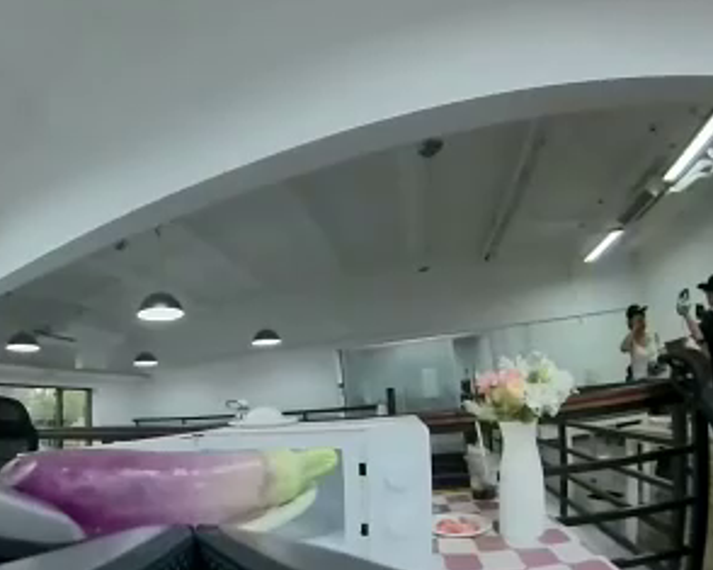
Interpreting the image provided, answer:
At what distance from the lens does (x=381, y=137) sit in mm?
1674

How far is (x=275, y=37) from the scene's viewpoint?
6.070 feet

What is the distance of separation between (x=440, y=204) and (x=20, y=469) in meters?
4.395

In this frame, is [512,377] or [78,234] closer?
[512,377]

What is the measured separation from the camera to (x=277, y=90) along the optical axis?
1.755 metres

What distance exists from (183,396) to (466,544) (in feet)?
17.453

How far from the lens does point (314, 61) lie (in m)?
1.767

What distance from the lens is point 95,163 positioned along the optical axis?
1.923m

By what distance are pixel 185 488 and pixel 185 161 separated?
1.934 m

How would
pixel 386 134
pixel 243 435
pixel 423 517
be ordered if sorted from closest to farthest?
pixel 423 517
pixel 243 435
pixel 386 134

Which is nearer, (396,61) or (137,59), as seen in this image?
(396,61)

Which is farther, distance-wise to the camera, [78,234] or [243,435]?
[78,234]

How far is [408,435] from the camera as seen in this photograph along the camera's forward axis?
22.32 inches

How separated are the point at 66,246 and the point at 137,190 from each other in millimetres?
644

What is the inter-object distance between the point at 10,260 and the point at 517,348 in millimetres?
6261

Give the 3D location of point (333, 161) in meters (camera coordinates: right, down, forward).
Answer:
(-0.086, -0.573, 1.751)

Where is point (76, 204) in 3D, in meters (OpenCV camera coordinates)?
(-1.688, -0.595, 1.864)

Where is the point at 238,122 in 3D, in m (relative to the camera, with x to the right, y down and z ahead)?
(-0.529, -0.829, 1.747)

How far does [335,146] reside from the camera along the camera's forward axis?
65.94 inches

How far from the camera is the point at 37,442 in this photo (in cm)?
101.4

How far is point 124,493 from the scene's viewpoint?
0.123 m

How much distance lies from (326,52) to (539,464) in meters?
1.884

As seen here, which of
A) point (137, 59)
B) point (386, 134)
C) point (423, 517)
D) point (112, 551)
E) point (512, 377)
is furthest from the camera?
point (137, 59)
